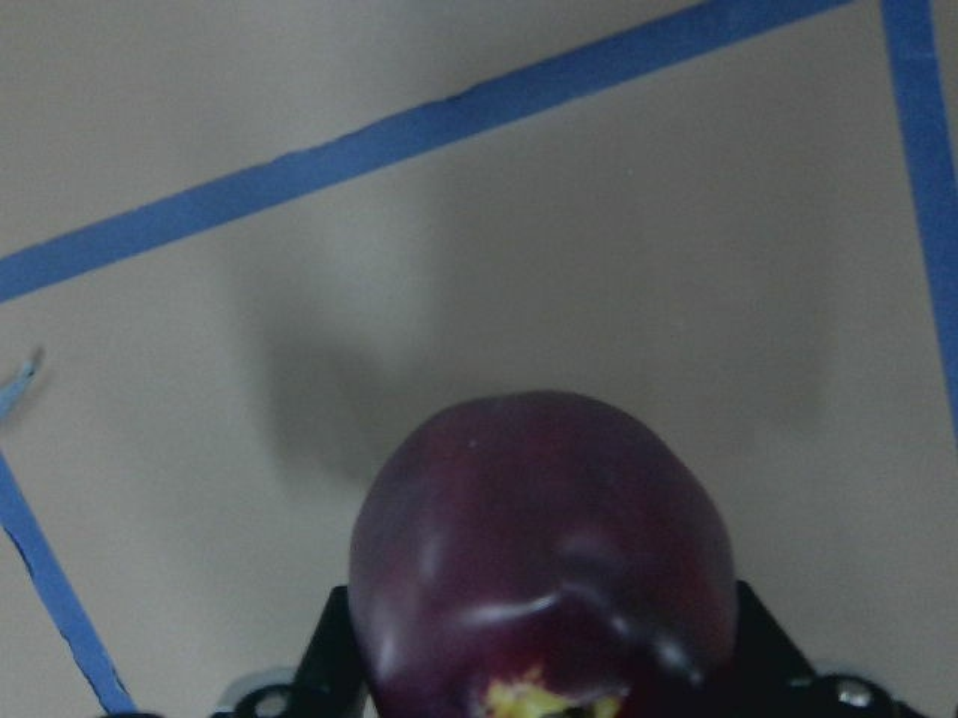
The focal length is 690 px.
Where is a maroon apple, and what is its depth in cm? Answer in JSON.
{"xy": [541, 557], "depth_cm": 11.4}
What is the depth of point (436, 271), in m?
0.16
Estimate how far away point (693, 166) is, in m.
0.15
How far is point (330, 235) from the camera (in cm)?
15.8
